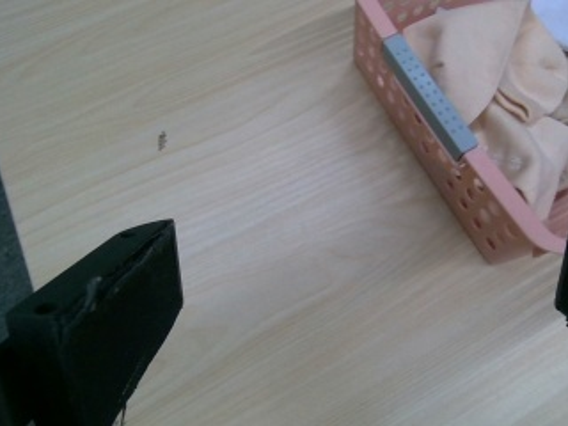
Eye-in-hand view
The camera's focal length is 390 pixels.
Question: Of the right or left border of the picture, which does the grey-blue strip sit nearer to?
1: left 2: right
Answer: 2

Question: If a marble started at the grey-blue strip and rolled straight toward the left edge of the photo, would it cross the photo's centre line?
1: yes 2: no
Answer: 1

